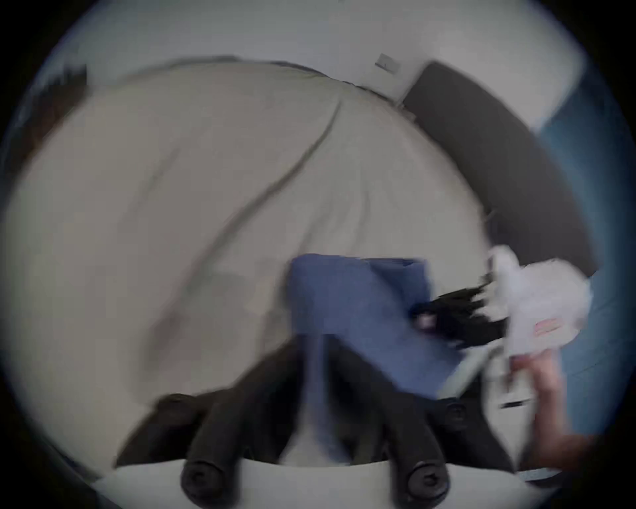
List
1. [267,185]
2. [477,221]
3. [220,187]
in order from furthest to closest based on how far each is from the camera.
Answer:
[477,221]
[267,185]
[220,187]

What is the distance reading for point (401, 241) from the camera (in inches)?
11.36

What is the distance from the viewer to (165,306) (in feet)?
0.43

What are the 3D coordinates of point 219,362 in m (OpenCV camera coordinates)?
(-0.085, 0.092, 0.132)

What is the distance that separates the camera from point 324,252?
22.2 cm

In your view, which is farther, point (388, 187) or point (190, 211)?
point (388, 187)

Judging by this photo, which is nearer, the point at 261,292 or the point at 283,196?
the point at 261,292

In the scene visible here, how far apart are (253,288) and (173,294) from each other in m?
0.08

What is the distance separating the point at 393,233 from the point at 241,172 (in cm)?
24.6

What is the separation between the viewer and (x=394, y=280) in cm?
21.5

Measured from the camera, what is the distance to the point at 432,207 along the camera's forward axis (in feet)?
1.30

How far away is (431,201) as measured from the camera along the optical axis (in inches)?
16.11

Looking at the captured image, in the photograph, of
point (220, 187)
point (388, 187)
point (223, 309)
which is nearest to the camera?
point (223, 309)

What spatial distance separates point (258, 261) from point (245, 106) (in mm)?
386

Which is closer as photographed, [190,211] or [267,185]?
[190,211]

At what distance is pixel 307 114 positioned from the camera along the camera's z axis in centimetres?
38.1

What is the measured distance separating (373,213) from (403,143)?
44.1cm

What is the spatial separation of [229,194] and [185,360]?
0.612 ft

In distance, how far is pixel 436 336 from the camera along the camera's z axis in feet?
0.67

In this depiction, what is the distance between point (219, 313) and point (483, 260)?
671 mm

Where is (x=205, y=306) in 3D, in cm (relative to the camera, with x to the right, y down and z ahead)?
(-10.2, 4.6, 14.7)

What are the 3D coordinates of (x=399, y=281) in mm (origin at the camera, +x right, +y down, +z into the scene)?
(99, 32, 215)

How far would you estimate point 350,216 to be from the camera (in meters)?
0.27
